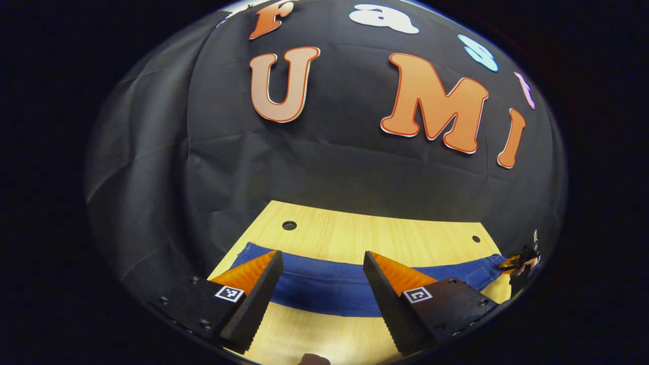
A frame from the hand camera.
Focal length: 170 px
Which object, the wooden table at (x=355, y=233) or pixel (x=316, y=212), has more distance to the camera?
Pixel (x=316, y=212) is farther.

Would pixel (x=193, y=130) be farther from the viewpoint than pixel (x=238, y=208)? Return a boolean.
False

Find the depth of pixel (x=462, y=186).
I'd say 41.2 centimetres.

Depth reading at pixel (x=285, y=219)?
The camera is 61.8 centimetres from pixel (x=285, y=219).

Between pixel (x=238, y=208) and pixel (x=462, y=186), what's the distance?
Looks like 92.3 centimetres.

Give an estimate of the distance between pixel (x=285, y=219) and the wooden table at (x=355, y=233).
Around 27.9 centimetres.

